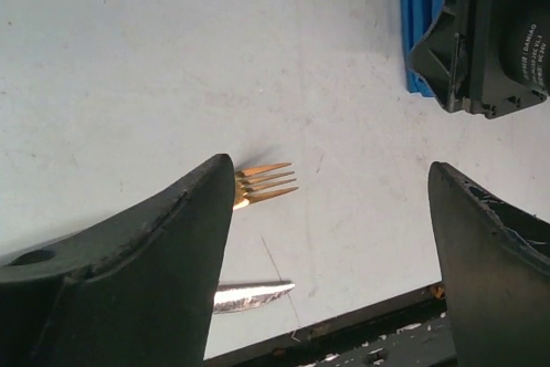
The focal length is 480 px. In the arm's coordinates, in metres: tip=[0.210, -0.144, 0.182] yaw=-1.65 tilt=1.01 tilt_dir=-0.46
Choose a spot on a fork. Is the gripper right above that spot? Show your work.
Fork: pixel (257, 178)
Where the gripper would land: (191, 151)
Gap right in the picture ≈ 0.045 m
Gap up in the picture ≈ -0.020 m
Picture right, in the arm's axes = (cos(yaw), sin(yaw)) = (cos(-1.65), sin(-1.65)) = (-0.079, -0.997)
Picture up, in the arm's axes = (-sin(yaw), cos(yaw)) = (0.997, -0.079)
Move = gap right × picture right + gap up × picture up = 0.045 × (-0.079, -0.997) + (-0.020) × (0.997, -0.079) = (-0.023, -0.043) m
Goal = tip + move = (0.210, -0.144) + (-0.023, -0.043) = (0.187, -0.187) m
Length of the move = √((-0.023)² + (-0.043)²) = 0.049 m
Lined up (within 0.02 m)? 0.049 ≥ 0.02, so no
